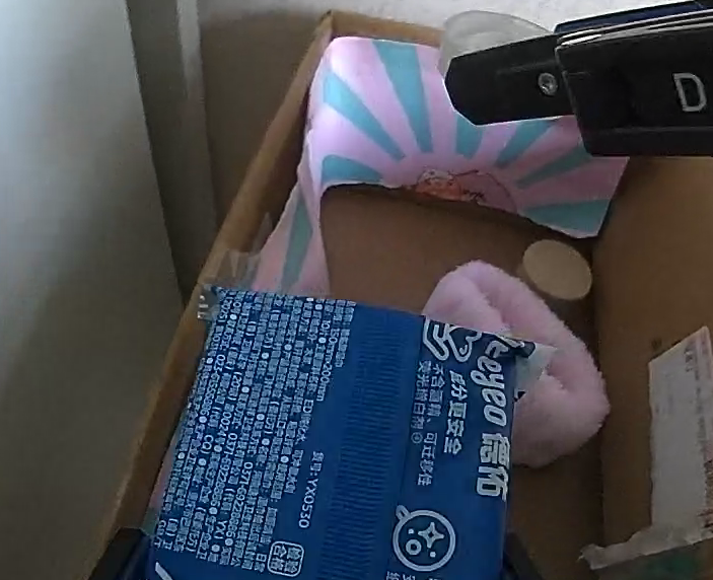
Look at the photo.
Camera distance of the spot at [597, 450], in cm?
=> Its depth is about 25.0cm.
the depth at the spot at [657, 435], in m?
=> Approximately 0.217m.
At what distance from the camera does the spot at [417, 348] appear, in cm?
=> I'd estimate 12.0cm.
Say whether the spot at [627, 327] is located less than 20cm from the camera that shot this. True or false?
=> false
